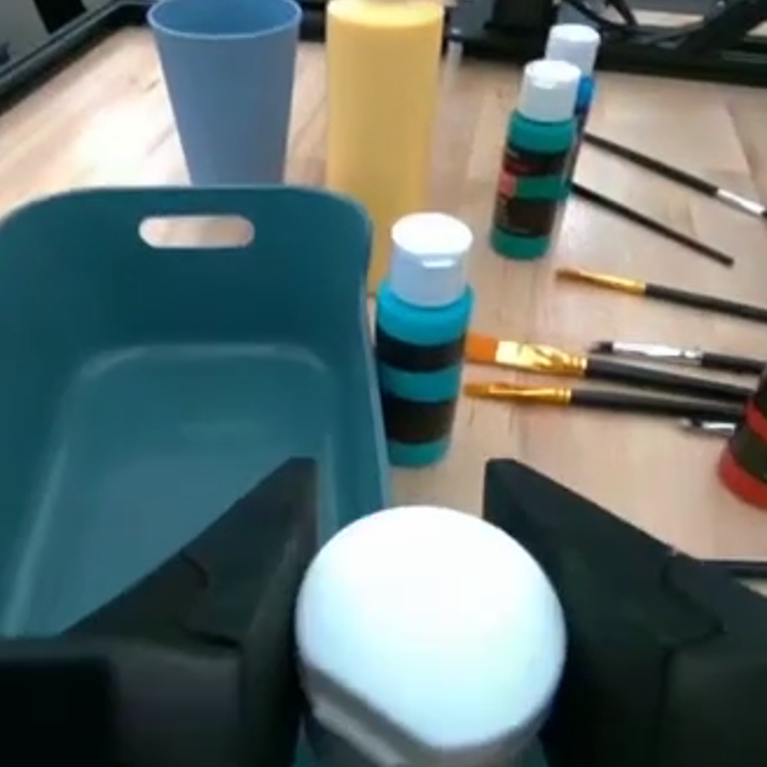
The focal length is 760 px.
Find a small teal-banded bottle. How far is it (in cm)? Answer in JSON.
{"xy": [426, 300], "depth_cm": 25.5}
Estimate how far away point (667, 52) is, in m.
0.619
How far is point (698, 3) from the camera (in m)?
3.294
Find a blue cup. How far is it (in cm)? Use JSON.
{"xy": [218, 92], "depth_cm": 39.3}
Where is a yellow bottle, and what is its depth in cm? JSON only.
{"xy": [384, 22], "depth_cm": 30.3}
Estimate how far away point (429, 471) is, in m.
0.303
